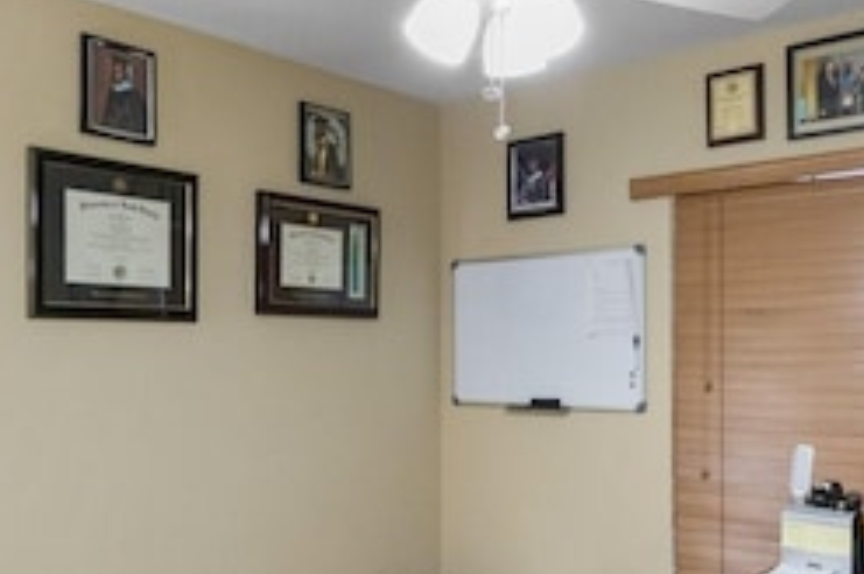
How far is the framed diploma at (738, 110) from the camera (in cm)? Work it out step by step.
Opposite edges: (734, 67), (734, 144)
True size ≈ 25.6 cm
Size in pixels = 144 − 67 = 77 px
Focal length ≈ 920 px
Distance from the camera = focal length × true size ÷ size in pixels = 920 × 25.6 ÷ 77 = 305.9 cm
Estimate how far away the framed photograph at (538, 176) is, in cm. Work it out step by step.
Opposite edges: (535, 134), (534, 218)
True size ≈ 32.5 cm
Size in pixels = √((535 − 534)² + (218 − 134)²) = 84 px
Distance from the camera = focal length × true size ÷ size in pixels = 920 × 32.5 ÷ 84 = 356.0 cm
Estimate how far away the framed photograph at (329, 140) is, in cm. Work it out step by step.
Opposite edges: (326, 104), (326, 188)
True size ≈ 30.7 cm
Size in pixels = 188 − 104 = 84 px
Distance from the camera = focal length × true size ÷ size in pixels = 920 × 30.7 ÷ 84 = 336.2 cm
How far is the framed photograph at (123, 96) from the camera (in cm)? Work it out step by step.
Opposite edges: (118, 40), (118, 142)
True size ≈ 30.4 cm
Size in pixels = 142 − 40 = 102 px
Distance from the camera = focal length × true size ÷ size in pixels = 920 × 30.4 ÷ 102 = 274.2 cm
